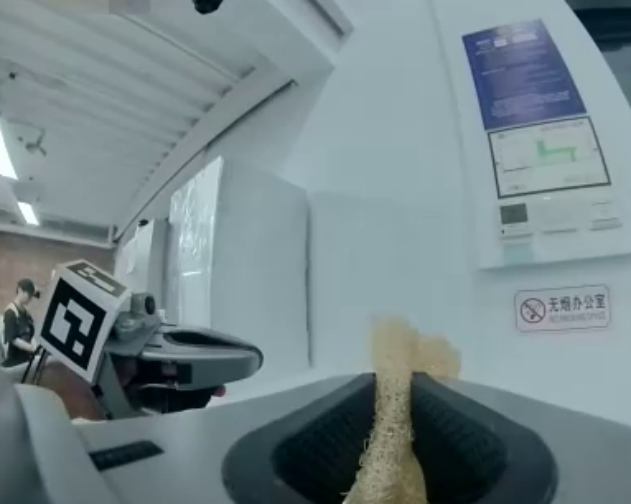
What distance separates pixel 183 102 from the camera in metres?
1.712

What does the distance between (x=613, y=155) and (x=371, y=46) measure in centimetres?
108.2

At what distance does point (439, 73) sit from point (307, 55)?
651 millimetres

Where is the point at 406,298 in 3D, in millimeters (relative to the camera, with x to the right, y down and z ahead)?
(259, 140, 686)

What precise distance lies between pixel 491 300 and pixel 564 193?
13.13 inches

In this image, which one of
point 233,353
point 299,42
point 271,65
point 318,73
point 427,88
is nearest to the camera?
point 233,353

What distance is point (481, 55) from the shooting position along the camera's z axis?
57.0cm

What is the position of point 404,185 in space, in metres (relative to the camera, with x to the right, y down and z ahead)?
(0.273, -0.216, 0.738)

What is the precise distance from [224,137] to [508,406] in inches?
79.75

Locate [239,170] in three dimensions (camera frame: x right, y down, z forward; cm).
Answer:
(-23.9, -24.6, 77.3)

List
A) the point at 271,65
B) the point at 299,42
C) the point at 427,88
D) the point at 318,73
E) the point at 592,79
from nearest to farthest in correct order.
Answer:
the point at 592,79
the point at 427,88
the point at 299,42
the point at 318,73
the point at 271,65

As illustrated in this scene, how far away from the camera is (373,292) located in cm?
76.2

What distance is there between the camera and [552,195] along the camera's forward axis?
16.06 inches

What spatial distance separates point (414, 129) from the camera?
0.741 meters

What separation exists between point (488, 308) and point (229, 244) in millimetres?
728

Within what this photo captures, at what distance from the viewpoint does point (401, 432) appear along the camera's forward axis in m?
0.089

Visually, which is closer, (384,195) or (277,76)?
(384,195)

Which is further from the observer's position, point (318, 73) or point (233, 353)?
point (318, 73)

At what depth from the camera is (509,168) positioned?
1.610ft

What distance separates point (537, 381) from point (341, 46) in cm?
161.6

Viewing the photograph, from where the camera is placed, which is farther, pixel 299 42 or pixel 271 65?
pixel 271 65

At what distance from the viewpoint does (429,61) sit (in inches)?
28.93

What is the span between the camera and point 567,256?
0.371m
